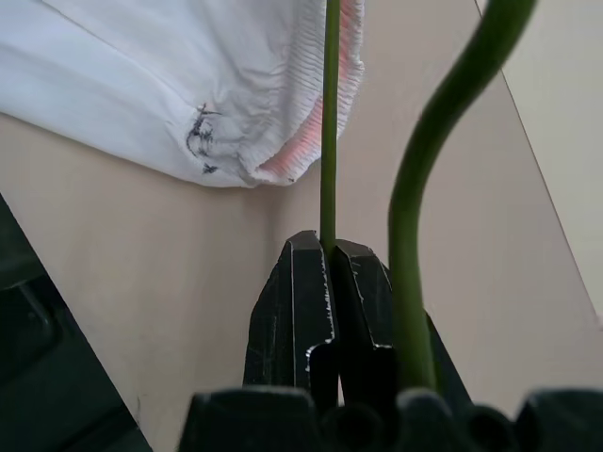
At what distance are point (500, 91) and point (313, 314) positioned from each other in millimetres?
347

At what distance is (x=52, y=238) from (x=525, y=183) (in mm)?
364

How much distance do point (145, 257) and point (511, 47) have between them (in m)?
0.191

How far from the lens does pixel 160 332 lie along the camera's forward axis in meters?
0.203

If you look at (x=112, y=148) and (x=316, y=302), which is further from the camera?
(x=112, y=148)

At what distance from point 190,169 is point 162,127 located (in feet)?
0.084

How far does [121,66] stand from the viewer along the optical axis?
0.195m

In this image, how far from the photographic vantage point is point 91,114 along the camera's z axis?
183 mm

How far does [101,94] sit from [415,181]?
185mm

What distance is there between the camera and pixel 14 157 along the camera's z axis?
7.07 inches

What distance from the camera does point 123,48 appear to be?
0.648 ft

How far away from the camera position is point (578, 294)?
35.9 centimetres

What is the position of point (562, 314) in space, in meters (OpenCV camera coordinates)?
(0.245, 0.084, 0.348)

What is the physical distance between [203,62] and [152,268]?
120 millimetres

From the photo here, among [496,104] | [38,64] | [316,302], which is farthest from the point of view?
[496,104]

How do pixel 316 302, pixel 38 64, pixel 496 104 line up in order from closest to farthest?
pixel 316 302, pixel 38 64, pixel 496 104

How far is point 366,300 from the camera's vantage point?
0.210ft

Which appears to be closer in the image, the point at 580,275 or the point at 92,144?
the point at 92,144

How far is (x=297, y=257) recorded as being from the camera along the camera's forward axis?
7.4cm

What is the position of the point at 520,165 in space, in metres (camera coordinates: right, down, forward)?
(0.198, -0.053, 0.336)

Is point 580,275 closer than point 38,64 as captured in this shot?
No

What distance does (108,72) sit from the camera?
0.191 meters

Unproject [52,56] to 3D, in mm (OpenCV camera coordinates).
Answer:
(-124, -84, 183)
